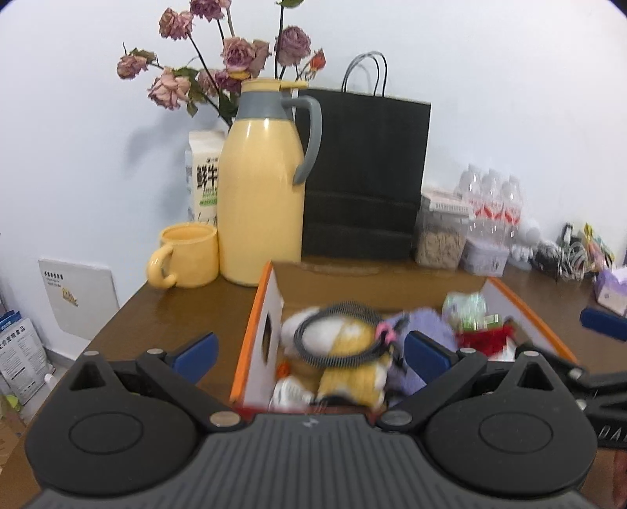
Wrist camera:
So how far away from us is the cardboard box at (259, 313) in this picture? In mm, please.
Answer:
263 millimetres
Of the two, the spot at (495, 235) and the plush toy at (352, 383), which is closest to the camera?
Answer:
the plush toy at (352, 383)
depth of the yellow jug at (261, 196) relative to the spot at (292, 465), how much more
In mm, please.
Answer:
350 millimetres
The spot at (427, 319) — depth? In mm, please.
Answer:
313 millimetres
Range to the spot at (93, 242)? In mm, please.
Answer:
713 millimetres
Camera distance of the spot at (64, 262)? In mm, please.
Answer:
738 millimetres
